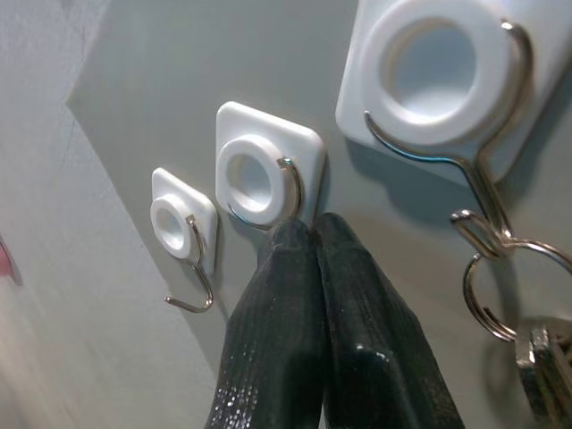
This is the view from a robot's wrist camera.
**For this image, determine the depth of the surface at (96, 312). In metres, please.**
About 0.328 m from the camera.

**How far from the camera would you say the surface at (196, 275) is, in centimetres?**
17.5 cm.

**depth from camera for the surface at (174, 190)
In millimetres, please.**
156 mm.

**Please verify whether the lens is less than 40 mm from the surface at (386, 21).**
No.

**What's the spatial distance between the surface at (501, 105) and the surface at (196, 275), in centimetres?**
My estimate is 14.6 cm.

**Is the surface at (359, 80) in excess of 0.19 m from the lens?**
No.

